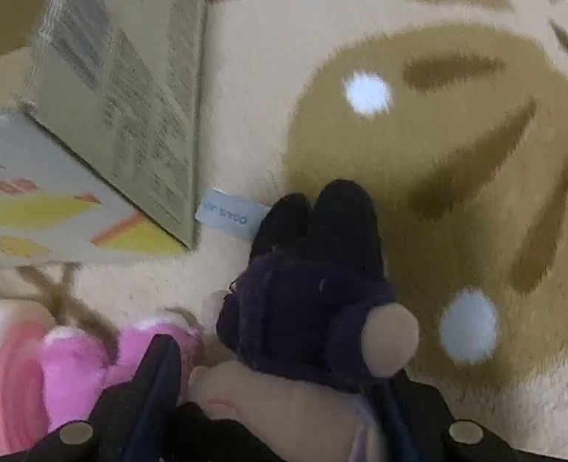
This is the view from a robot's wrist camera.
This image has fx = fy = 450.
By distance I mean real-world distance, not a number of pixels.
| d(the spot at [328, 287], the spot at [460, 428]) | 38mm |
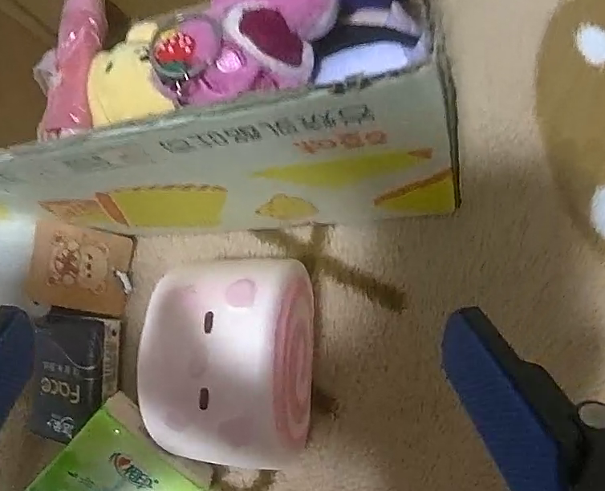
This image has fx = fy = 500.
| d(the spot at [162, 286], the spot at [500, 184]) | 136mm |
